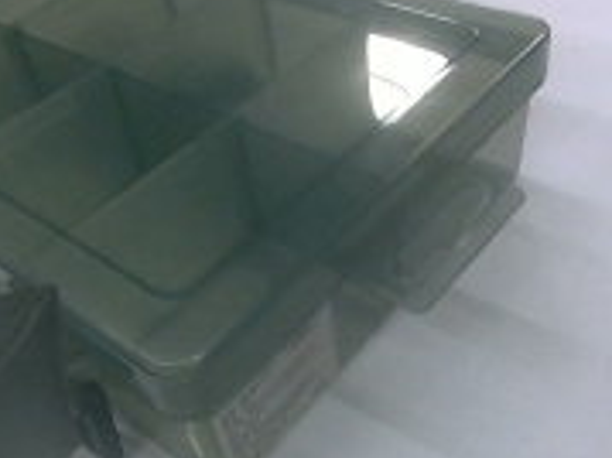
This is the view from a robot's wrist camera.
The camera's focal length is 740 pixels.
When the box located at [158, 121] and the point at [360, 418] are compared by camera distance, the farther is the box located at [158, 121].
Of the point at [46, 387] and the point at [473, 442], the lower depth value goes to the point at [46, 387].
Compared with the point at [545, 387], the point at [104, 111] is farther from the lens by 0.036 m.
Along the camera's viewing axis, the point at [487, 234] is 0.152 m out.
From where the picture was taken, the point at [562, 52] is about 0.259 m away.
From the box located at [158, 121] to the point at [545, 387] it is 0.116 m.
